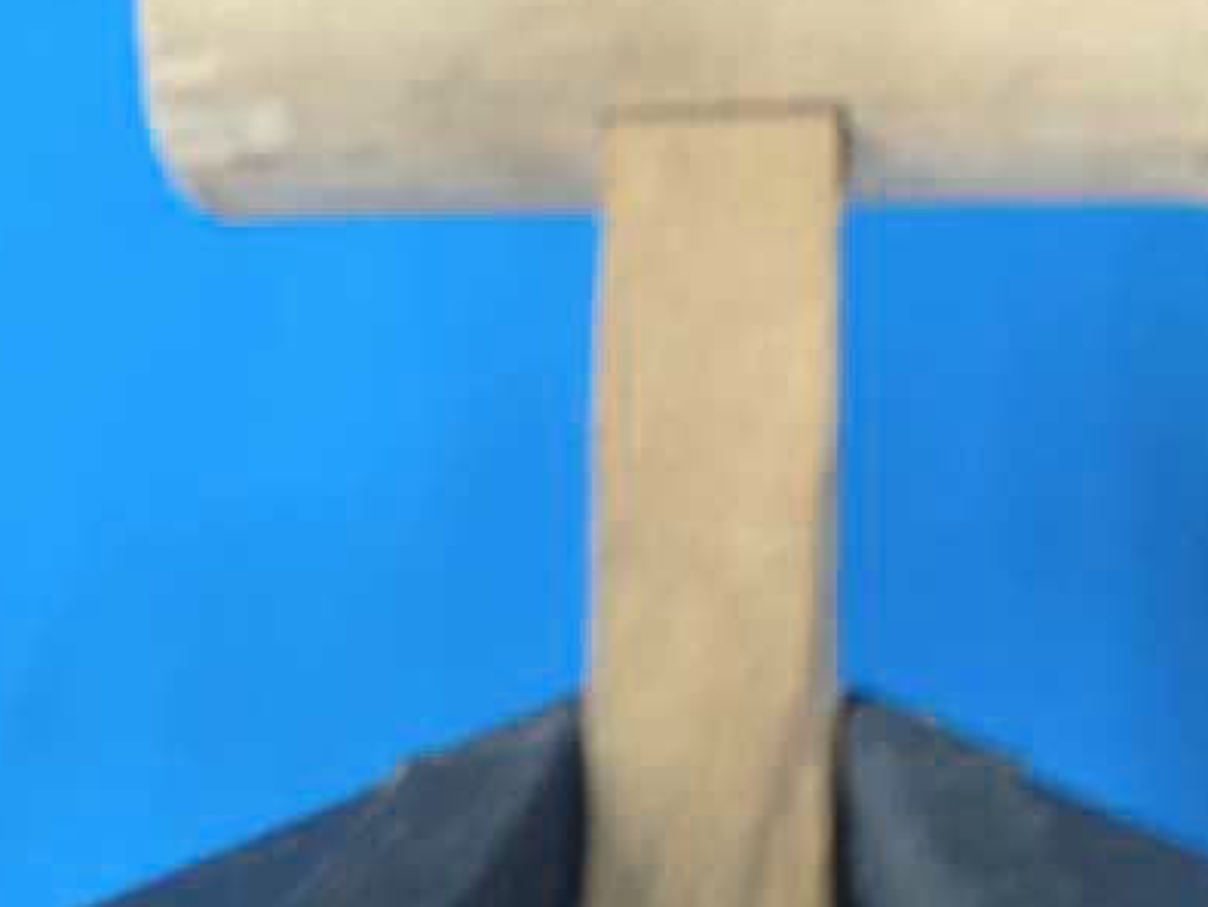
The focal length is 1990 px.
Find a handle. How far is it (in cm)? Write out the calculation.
Location: (712, 497)
Edge pixels: (582, 702), (837, 703)
Apparent size = sqrt((837 - 582)**2 + (703 - 702)**2) = 255 px
Physical size ~ 1.7 cm
Distance from the camera = focal length * physical size / apparent size = 1990 * 1.7 / 255 = 13.3 cm
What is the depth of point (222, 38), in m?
0.141
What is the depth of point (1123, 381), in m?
0.257
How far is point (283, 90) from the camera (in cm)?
14.3
